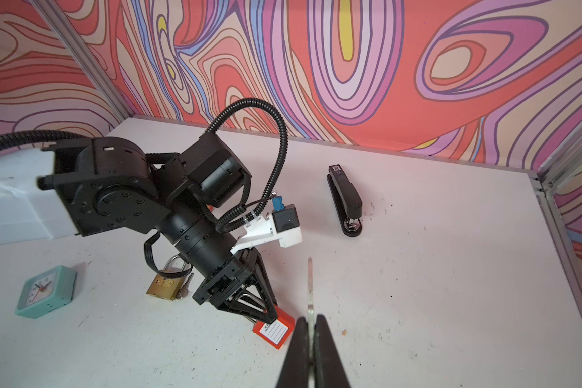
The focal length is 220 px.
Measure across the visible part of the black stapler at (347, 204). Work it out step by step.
Real span ~ 14.6 cm
Edges: (336, 164), (357, 235)
Apparent span = sqrt((357 - 336)**2 + (235 - 164)**2) = 74 px
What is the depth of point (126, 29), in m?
0.569
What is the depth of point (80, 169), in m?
0.188
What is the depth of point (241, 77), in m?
0.566
